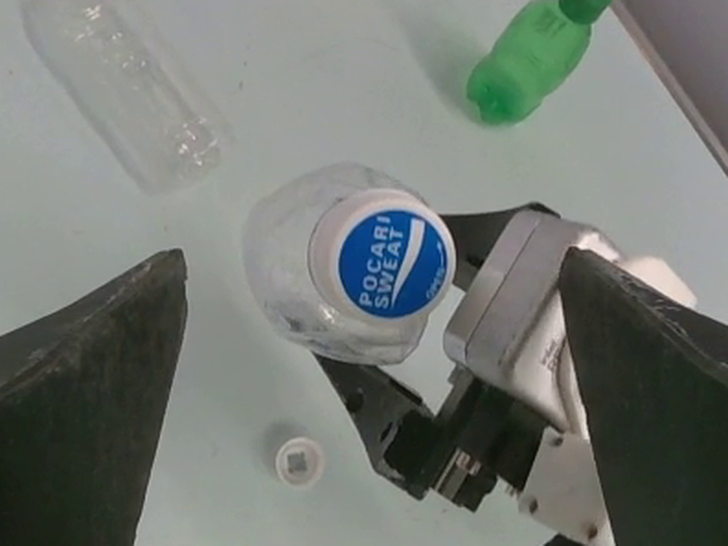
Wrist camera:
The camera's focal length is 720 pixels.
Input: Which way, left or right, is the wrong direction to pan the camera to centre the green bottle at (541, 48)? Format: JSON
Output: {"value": "left"}
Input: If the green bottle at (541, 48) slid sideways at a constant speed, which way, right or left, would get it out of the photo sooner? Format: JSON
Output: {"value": "right"}
